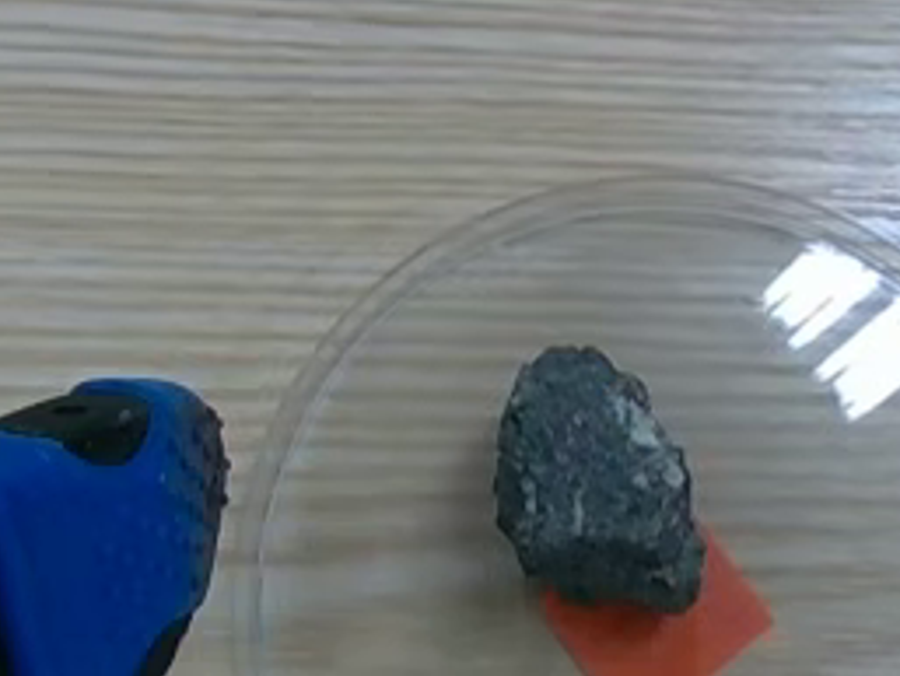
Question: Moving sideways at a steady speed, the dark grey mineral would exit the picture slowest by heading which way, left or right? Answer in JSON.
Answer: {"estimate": "left"}

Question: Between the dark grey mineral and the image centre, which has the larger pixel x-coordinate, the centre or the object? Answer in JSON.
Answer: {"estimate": "the object"}

